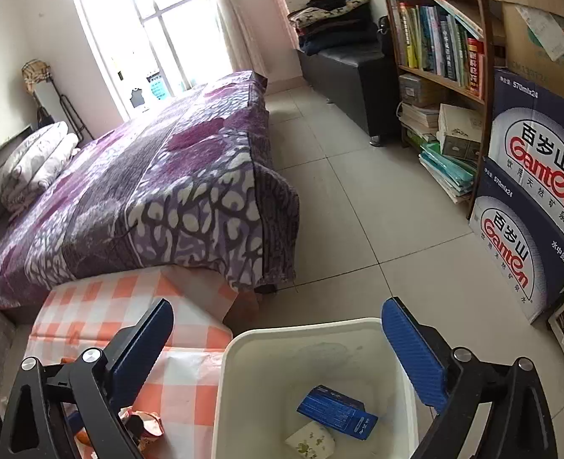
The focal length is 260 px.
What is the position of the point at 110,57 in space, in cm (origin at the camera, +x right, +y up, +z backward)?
(-171.7, 173.8, -175.2)

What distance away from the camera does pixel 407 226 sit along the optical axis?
2.328 ft

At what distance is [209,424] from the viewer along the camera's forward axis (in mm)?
238

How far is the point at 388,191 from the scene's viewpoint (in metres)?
0.835

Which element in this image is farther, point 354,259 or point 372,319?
point 354,259

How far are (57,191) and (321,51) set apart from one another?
164.0cm

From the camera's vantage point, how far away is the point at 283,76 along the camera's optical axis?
206.8 cm

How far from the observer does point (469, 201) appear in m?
0.626

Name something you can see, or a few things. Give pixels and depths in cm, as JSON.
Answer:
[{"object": "flowered paper cup", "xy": [311, 441], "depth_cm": 35.6}, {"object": "white trash bin", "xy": [233, 410], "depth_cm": 26.6}, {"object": "blue box", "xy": [336, 412], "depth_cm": 38.9}]

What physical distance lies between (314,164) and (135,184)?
2.406 feet

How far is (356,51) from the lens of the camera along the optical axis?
973 mm

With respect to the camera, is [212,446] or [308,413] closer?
[212,446]

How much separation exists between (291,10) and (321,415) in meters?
2.005

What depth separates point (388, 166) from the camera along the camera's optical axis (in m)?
0.938

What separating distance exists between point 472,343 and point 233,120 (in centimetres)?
82.4

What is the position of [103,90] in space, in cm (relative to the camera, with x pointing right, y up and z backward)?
(-176.0, 137.8, -183.8)

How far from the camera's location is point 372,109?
2.984 ft

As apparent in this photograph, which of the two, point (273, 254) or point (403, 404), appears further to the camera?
point (273, 254)
